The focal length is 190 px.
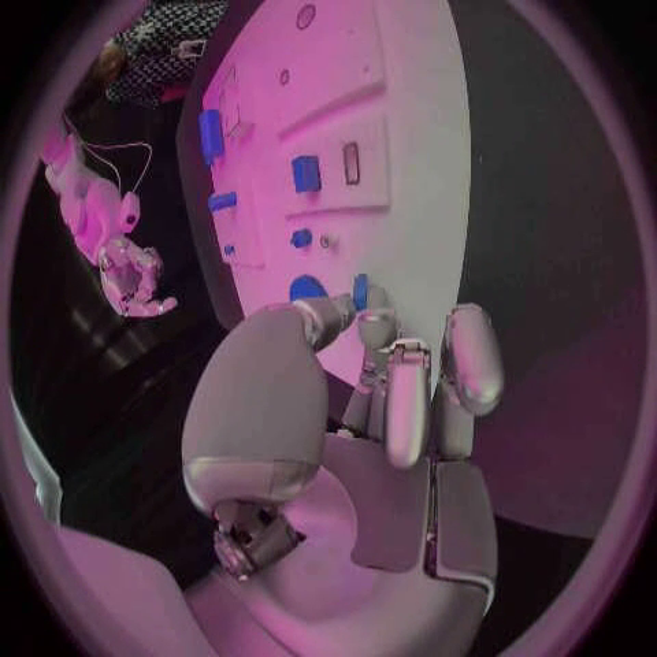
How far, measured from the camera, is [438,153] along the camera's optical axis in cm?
8.1

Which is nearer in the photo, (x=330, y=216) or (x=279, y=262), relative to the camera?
(x=330, y=216)

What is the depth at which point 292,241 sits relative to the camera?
169mm

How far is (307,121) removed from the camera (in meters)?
0.118

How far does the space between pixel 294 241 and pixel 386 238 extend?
3.41 inches

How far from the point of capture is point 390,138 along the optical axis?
0.305 ft

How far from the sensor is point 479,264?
9.7 centimetres

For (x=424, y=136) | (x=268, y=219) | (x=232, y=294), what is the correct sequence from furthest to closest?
(x=232, y=294)
(x=268, y=219)
(x=424, y=136)

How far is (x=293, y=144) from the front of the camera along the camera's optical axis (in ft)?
0.443

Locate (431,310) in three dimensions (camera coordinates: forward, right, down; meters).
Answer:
(0.127, 0.075, -0.011)

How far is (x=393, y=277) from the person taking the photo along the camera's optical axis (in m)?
0.137

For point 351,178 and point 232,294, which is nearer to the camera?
point 351,178

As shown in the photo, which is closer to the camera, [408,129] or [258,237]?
[408,129]

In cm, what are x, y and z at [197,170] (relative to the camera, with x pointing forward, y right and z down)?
(31.0, -31.5, -30.1)

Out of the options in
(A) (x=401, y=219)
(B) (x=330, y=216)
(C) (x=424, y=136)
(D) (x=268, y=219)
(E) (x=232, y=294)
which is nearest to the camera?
(C) (x=424, y=136)

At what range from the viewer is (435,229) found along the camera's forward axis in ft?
0.335

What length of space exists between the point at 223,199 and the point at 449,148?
246 millimetres

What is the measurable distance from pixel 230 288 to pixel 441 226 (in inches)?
17.96

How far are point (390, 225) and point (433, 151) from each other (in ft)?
0.166

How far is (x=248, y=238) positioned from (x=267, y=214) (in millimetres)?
56

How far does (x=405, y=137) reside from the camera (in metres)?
0.087

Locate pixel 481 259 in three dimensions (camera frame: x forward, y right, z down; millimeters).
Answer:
(95, 98, -36)

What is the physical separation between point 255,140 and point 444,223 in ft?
0.681
